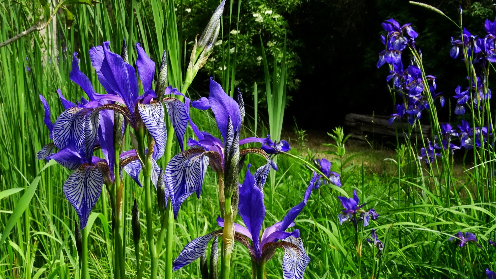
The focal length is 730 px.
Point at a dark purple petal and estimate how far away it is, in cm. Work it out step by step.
Position in the image: (252, 208)
Endpoints: (247, 168), (257, 254)
Span in pixels = √((257 - 247)² + (254 - 168)²) = 87 px
True span ≈ 5.8 cm
Depth = focal length · true span / span in pixels = 730 · 5.8 / 87 = 48.7 cm
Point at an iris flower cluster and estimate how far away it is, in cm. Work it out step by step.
Position in the image: (101, 126)
Endpoints: (65, 195), (164, 52)
Span in pixels = √((164 - 65)² + (195 - 52)²) = 174 px
True span ≈ 11.9 cm
Depth = focal length · true span / span in pixels = 730 · 11.9 / 174 = 49.9 cm
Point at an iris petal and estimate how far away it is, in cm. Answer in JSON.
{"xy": [293, 271], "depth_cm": 48.2}
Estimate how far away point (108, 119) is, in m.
0.50
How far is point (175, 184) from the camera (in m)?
0.47
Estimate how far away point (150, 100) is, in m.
0.49
